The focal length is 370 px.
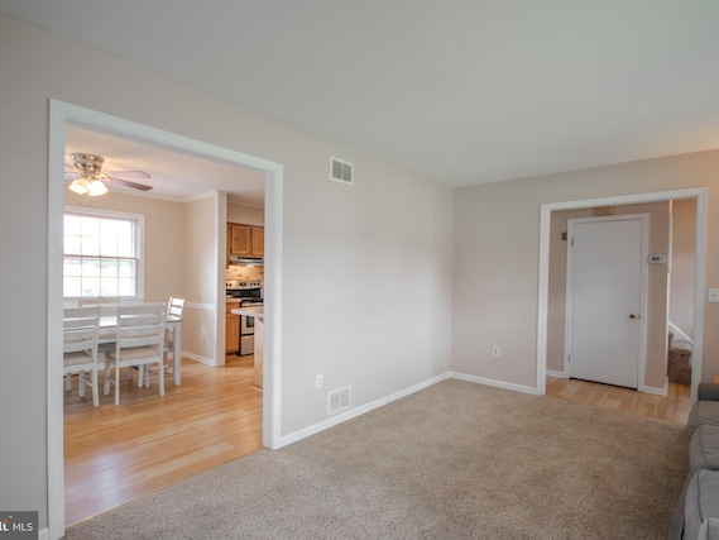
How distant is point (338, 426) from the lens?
3388 millimetres

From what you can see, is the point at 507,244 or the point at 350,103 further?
the point at 507,244

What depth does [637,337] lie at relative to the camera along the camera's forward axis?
4.64 m

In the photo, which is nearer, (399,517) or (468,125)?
(399,517)

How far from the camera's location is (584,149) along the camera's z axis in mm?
3518

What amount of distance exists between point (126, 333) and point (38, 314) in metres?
2.54

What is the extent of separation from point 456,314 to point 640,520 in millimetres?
3109

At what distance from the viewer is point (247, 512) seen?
2.13 metres

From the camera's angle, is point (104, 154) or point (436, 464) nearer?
point (436, 464)

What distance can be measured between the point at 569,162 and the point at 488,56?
2.39 metres

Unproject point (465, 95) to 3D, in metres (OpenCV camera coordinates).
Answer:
(0.71, -1.17, 2.51)

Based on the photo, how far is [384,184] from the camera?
4.02 metres

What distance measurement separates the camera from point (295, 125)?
3066 mm

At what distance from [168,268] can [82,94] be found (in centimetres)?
453

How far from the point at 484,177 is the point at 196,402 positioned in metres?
4.21

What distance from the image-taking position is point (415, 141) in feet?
11.2

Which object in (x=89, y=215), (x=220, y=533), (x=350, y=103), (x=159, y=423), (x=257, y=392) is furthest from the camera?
(x=89, y=215)

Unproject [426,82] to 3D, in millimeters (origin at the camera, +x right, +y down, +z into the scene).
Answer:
(420, -1176, 2349)

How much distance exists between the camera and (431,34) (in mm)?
1869

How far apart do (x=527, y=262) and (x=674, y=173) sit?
1578 millimetres

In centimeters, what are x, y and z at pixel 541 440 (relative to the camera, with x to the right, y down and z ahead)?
(152, 143, 314)

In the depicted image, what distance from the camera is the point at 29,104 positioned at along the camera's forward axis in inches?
70.8

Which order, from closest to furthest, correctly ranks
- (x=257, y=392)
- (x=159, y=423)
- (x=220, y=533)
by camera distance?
(x=220, y=533) < (x=159, y=423) < (x=257, y=392)
